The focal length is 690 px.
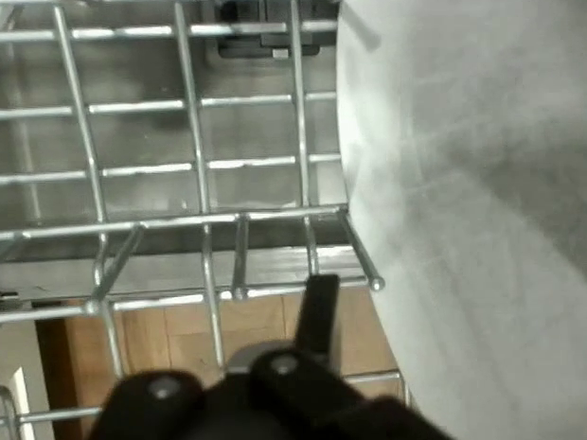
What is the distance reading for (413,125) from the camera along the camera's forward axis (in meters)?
0.235

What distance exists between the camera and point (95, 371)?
927 millimetres

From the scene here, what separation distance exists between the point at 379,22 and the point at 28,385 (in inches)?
26.67

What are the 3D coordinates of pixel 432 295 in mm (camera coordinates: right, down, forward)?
(50, 27, 246)

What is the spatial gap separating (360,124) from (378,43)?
0.035 m

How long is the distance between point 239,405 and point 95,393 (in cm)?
88.0

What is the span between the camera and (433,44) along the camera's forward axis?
0.214 meters

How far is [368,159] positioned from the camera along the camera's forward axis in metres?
0.262

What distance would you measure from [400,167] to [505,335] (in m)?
0.072

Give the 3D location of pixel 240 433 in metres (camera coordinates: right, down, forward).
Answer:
(-0.008, 0.033, 0.108)

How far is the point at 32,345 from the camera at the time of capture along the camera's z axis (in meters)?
0.799

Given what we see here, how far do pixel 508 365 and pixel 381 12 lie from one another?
0.402 ft

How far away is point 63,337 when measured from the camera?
0.909 meters

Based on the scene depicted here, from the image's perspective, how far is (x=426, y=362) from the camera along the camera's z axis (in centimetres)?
25.1

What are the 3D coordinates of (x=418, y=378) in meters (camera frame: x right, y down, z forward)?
(0.047, 0.059, 0.255)

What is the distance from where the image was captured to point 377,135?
25.5cm

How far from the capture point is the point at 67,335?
909 mm

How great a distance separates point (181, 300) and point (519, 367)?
0.150 m
